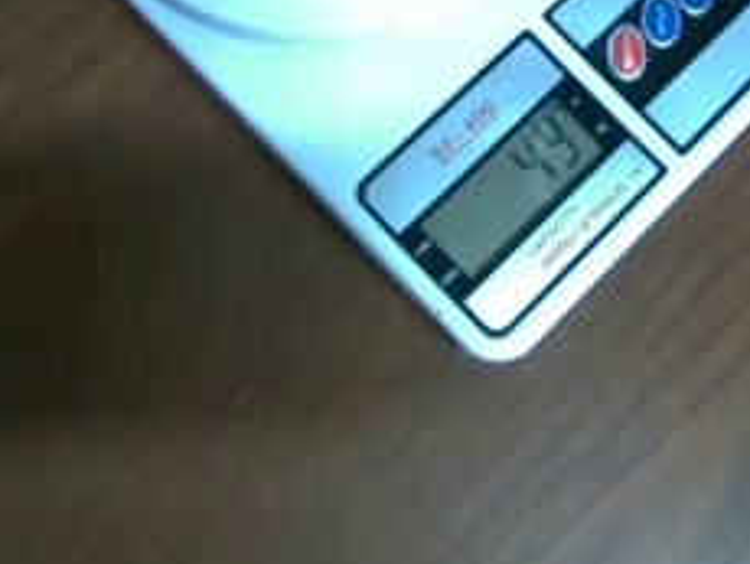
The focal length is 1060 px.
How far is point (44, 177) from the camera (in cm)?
30.1
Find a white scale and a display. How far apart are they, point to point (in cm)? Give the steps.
White scale: pixel (497, 53), depth ≈ 29.3 cm
Display: pixel (549, 151), depth ≈ 28.9 cm
Difference in the image plane ≈ 3.0 cm
Depth difference = 29.3 − 28.9 = 0.4 cm
Straight-line distance = √(difference in the image plane² + depth difference²) = √(3.0² + 0.4²) = 3.0 cm
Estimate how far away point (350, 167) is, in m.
0.281
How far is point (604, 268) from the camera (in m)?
0.282
